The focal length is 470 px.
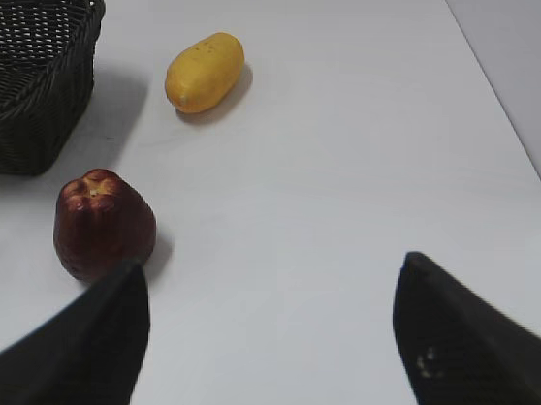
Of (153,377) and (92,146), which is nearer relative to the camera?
(153,377)

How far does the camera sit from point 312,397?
31.7 centimetres

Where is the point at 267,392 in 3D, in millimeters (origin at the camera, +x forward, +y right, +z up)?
(320, -2, -127)

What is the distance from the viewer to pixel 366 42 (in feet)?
1.91

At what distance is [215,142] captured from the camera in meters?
0.47

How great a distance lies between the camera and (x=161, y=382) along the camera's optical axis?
0.33 meters

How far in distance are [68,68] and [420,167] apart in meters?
0.33

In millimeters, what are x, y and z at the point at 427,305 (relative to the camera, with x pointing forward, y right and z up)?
(101, 33, -22)

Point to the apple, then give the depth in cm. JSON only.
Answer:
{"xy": [103, 224], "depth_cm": 32.9}

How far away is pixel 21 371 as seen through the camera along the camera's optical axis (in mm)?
73

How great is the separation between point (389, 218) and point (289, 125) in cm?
14.6

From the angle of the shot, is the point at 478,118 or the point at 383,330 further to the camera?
the point at 478,118

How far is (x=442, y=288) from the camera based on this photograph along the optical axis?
99 mm

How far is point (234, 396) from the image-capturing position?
0.32m

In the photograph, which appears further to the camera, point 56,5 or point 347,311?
point 56,5

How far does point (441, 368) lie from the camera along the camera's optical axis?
0.315 feet

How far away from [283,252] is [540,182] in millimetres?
251

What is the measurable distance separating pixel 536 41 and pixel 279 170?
0.931 feet
